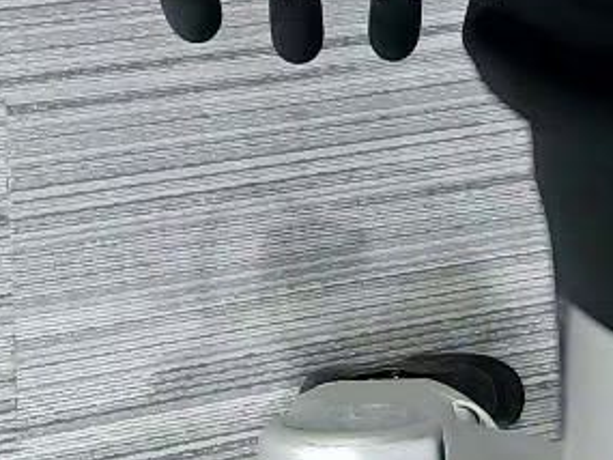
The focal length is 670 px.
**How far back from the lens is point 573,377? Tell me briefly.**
About 9 cm from the camera.

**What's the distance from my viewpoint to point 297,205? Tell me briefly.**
Estimated at 52 cm.

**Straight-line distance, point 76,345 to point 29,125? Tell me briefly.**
Close to 17 cm.

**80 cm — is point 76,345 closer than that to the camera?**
yes

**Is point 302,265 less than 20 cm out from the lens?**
no

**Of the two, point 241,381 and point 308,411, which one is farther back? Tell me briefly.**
Point 241,381 lies farther out.

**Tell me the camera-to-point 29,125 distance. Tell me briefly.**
Point 29,125 sits about 52 cm away.

